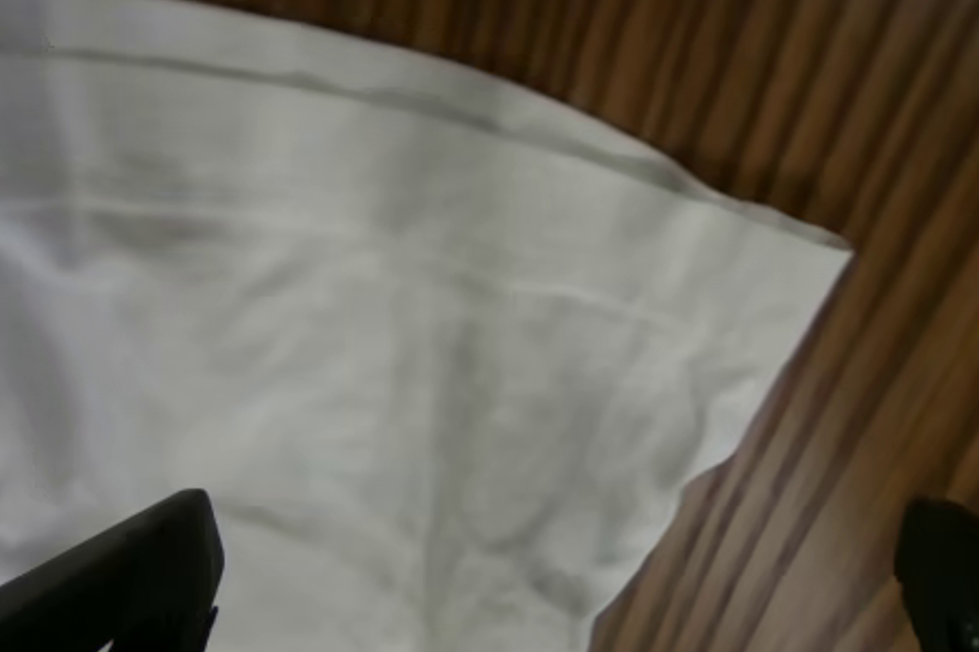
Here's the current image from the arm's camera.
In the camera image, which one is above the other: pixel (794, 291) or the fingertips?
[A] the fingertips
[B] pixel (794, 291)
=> B
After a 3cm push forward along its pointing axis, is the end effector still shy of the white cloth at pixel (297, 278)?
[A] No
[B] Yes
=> B
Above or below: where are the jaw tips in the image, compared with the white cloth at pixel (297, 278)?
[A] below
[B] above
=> A
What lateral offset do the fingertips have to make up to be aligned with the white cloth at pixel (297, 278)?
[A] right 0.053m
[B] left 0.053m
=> B
